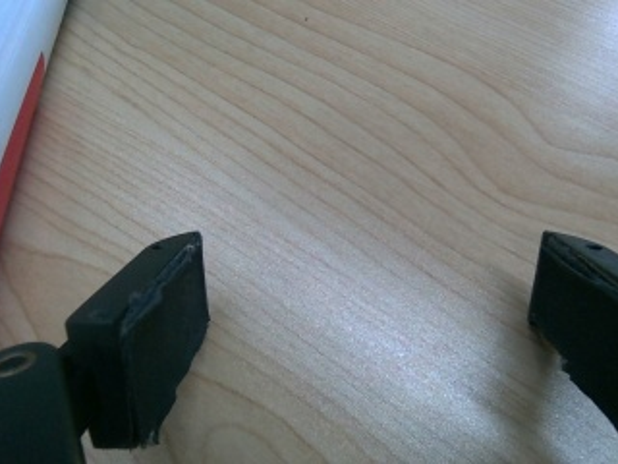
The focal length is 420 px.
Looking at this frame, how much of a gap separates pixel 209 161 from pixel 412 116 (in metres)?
0.065

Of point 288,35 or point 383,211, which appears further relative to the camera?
point 288,35

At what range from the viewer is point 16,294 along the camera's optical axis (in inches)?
4.37

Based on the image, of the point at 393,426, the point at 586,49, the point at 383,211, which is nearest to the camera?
the point at 393,426

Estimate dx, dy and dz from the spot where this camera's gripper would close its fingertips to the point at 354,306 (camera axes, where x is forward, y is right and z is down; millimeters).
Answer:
(-7, -4, 12)

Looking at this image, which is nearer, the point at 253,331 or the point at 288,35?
the point at 253,331

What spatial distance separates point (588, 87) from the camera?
135 millimetres

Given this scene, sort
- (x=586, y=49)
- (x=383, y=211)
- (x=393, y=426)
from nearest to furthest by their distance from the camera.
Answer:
(x=393, y=426) → (x=383, y=211) → (x=586, y=49)

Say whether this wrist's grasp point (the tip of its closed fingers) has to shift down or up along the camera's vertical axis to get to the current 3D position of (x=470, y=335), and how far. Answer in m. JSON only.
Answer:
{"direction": "down", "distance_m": 0.019}

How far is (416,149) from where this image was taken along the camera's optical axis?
0.415 ft

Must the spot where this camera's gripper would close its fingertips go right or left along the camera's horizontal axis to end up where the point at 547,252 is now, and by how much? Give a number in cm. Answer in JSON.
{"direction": "right", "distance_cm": 3.1}

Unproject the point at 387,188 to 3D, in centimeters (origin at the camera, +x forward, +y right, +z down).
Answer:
(12.1, 2.3, -1.3)

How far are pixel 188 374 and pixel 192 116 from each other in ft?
0.265

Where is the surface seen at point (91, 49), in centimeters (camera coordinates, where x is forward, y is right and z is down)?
(15.6, -7.9, -6.6)

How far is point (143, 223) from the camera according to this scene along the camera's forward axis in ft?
0.391

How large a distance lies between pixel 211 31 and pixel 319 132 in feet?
0.210

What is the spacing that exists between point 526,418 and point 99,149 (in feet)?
0.452

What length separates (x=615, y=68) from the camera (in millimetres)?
139

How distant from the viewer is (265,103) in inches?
5.47

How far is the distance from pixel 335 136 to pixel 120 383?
93 mm

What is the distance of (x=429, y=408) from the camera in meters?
0.092

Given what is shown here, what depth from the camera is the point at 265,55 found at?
5.92 inches

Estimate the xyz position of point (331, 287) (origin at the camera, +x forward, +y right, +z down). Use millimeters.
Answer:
(107, 6, 14)

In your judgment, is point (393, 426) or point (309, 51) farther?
point (309, 51)

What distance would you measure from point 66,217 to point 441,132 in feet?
0.371

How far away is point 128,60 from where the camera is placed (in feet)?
0.499

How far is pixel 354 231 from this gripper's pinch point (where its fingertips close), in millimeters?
8
